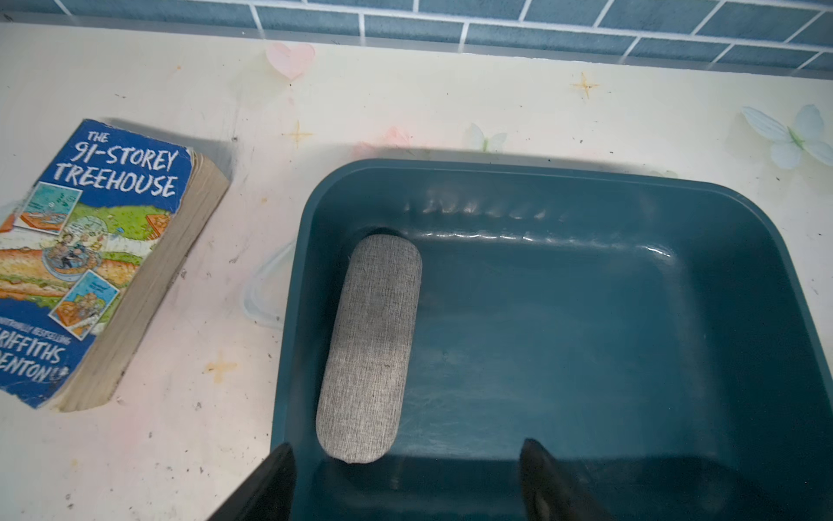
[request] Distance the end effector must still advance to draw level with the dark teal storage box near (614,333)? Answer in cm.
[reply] Roughly 14.5 centimeters.
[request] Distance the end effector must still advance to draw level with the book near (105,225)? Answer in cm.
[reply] Roughly 16.1 centimeters.
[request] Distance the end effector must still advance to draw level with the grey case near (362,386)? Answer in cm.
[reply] Roughly 8.4 centimeters.
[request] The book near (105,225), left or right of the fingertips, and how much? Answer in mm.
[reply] Left 238 millimeters.
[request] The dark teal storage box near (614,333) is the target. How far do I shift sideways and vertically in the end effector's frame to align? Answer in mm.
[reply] Right 182 millimeters and down 69 millimeters.
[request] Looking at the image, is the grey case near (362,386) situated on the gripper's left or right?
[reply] Left.
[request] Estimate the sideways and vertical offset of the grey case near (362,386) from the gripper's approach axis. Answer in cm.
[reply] Left 3.1 centimeters and down 6.4 centimeters.
